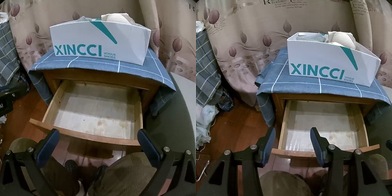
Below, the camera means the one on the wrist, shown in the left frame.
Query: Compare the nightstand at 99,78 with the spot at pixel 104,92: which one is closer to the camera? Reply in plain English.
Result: Looking at the nightstand at 99,78 and the spot at pixel 104,92, the camera sits closer to the nightstand at 99,78.
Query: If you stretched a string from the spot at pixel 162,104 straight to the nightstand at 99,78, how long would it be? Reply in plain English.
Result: The distance from the spot at pixel 162,104 to the nightstand at 99,78 is 23.6 centimetres.
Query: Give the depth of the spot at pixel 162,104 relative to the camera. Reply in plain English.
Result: The distance between the lens and the spot at pixel 162,104 is 26.6 centimetres.
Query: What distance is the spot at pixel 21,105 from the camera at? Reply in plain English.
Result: Relative to the camera, the spot at pixel 21,105 sits at a depth of 73.2 centimetres.
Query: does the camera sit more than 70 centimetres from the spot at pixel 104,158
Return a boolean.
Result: false
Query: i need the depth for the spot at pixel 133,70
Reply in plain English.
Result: From the lens, the spot at pixel 133,70 is about 21.1 centimetres away.
